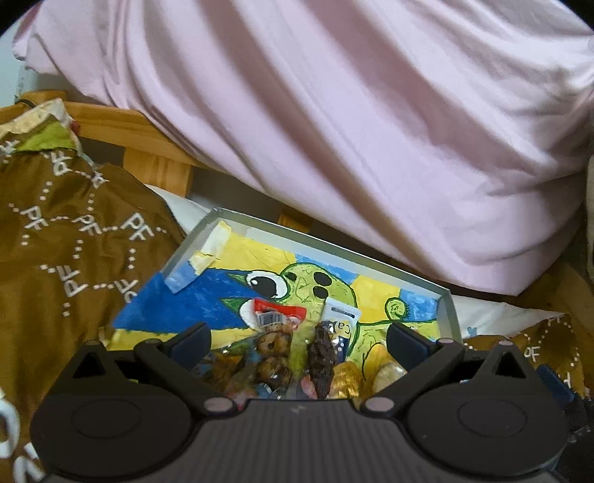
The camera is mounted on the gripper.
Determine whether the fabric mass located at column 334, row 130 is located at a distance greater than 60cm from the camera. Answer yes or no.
no
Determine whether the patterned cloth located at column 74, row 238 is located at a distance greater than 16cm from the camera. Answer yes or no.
yes
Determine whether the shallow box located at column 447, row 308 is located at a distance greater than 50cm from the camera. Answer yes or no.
no
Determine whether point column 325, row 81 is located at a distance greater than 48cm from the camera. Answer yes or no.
no
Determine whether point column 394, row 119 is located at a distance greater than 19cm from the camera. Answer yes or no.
yes
